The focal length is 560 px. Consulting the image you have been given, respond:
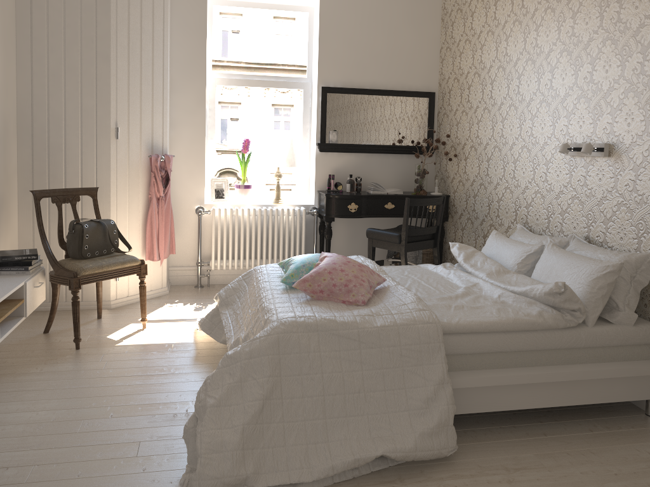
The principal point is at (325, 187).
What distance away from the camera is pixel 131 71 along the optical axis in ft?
13.4

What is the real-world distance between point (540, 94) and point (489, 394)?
1994 millimetres

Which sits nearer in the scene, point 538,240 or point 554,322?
point 554,322

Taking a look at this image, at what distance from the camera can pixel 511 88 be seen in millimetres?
3886

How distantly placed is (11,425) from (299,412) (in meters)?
1.27

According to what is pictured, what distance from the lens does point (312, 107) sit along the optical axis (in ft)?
16.7

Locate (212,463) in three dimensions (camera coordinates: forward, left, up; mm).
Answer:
(1880, 378, -930)

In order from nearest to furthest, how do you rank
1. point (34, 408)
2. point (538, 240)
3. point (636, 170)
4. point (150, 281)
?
1. point (34, 408)
2. point (636, 170)
3. point (538, 240)
4. point (150, 281)

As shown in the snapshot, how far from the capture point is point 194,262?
15.7ft

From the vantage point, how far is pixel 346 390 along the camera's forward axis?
2.16m

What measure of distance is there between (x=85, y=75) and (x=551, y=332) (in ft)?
11.0

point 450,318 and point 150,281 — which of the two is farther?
point 150,281

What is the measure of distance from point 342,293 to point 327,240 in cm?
214

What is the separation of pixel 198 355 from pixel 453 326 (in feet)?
5.12

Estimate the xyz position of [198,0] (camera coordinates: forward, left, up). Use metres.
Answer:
(4.64, 1.04, 1.54)

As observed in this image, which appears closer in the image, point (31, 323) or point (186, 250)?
point (31, 323)

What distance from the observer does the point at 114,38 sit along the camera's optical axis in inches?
155

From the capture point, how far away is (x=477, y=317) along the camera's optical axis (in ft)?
8.04

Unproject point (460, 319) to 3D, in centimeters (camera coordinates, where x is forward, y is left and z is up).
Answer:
(241, -58, -57)

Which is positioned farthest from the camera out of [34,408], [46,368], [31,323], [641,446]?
[31,323]

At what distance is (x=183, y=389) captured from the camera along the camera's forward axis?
2746mm

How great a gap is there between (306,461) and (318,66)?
3524 mm

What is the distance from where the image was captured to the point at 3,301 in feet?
9.68
